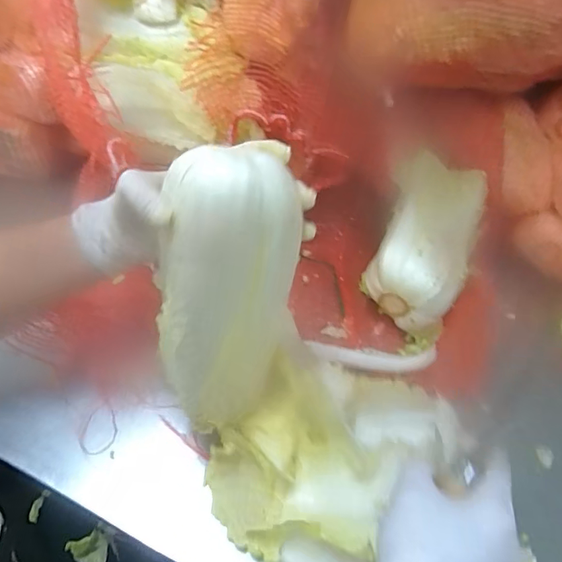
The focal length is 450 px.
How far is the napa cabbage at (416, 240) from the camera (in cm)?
52.8
